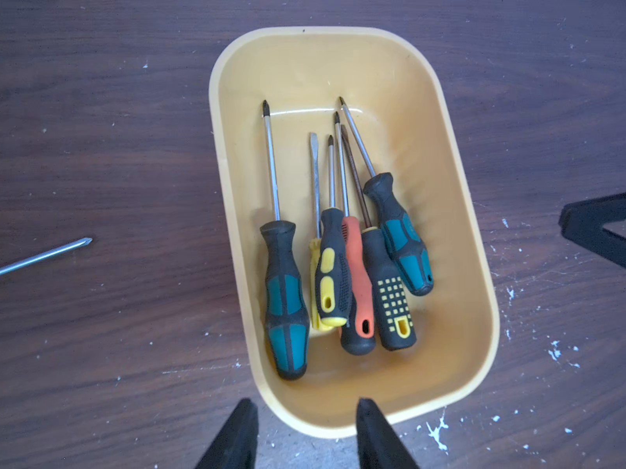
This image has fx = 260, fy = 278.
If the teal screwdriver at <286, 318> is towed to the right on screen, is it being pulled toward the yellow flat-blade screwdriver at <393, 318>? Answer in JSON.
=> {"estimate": "yes"}
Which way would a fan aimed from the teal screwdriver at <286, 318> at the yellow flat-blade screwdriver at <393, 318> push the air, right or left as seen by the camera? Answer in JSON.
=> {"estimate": "right"}
